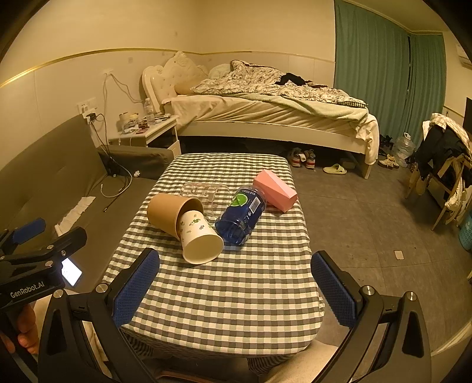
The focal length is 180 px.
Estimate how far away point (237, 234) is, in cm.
31.2
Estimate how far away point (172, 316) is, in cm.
22.7
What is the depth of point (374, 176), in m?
1.486
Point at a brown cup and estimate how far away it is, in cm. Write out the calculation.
Pixel: (168, 211)
Edges: (163, 231), (181, 196)
Size in the image = sqrt((181 - 163)**2 + (231 - 196)**2) = 39 px
Physical size ~ 7.2 cm
Depth = focal length * physical size / size in the image = 180 * 7.2 / 39 = 33.2 cm
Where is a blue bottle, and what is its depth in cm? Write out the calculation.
Pixel: (240, 216)
Edges: (227, 207), (254, 226)
Size in the image = sqrt((254 - 227)**2 + (226 - 207)**2) = 33 px
Physical size ~ 6.1 cm
Depth = focal length * physical size / size in the image = 180 * 6.1 / 33 = 33.3 cm
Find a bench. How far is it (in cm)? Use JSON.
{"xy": [236, 306], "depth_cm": 24.5}
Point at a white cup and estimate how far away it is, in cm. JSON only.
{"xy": [199, 236], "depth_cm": 27.1}
